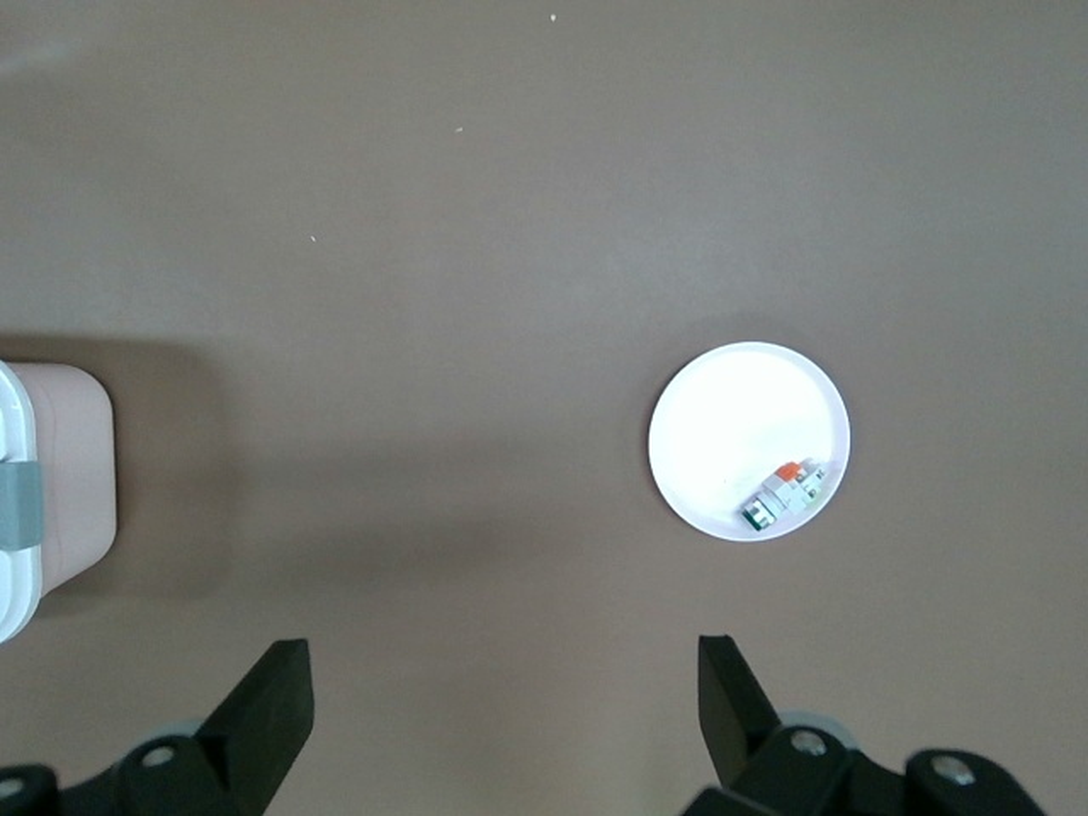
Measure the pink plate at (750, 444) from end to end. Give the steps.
Real span ~ 18.5 cm
Endpoints: (648, 442), (849, 442)
Span in the image = 849 - 648 = 201 px
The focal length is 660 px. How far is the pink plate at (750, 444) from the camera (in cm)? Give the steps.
Distance from the camera = focal length * real span / span in the image = 660 * 18.5 / 201 = 60.7 cm
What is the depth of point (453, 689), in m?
0.653
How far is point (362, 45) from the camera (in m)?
0.589
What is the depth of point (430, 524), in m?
0.636
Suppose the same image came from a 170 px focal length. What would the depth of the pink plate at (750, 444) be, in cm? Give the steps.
Distance from the camera = focal length * real span / span in the image = 170 * 18.5 / 201 = 15.6 cm
